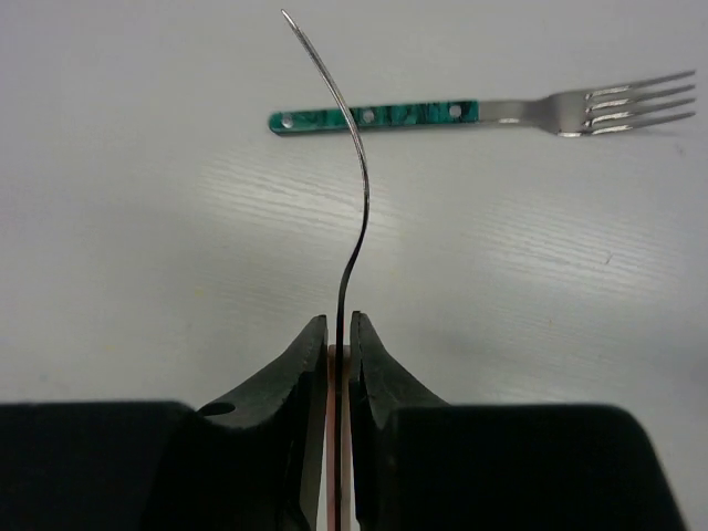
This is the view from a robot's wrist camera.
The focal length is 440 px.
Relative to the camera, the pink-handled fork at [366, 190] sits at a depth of 24.1 centimetres.
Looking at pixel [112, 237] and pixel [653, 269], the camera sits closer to pixel [653, 269].
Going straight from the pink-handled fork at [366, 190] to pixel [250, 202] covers 6.8 centimetres.
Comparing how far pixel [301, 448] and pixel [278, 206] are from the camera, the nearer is pixel [301, 448].
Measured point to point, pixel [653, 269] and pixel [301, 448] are 21.8 centimetres apart.
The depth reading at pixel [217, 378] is 25.6 centimetres.
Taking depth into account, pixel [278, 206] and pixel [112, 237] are 10.6 centimetres apart.
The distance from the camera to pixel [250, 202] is 25.2 centimetres.
